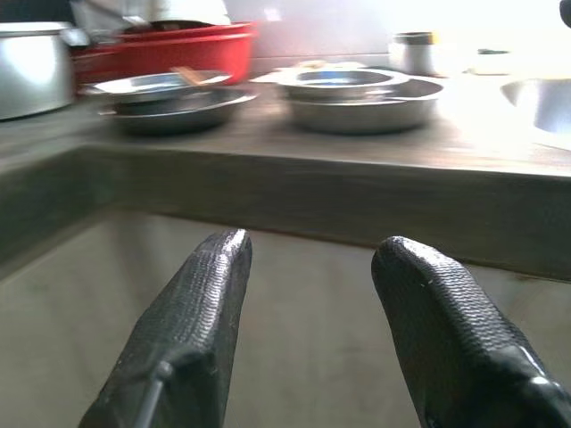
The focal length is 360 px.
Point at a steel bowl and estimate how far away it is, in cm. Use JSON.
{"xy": [340, 89], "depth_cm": 34.1}
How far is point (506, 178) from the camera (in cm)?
25.6
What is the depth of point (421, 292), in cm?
7.3
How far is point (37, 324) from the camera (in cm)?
37.3
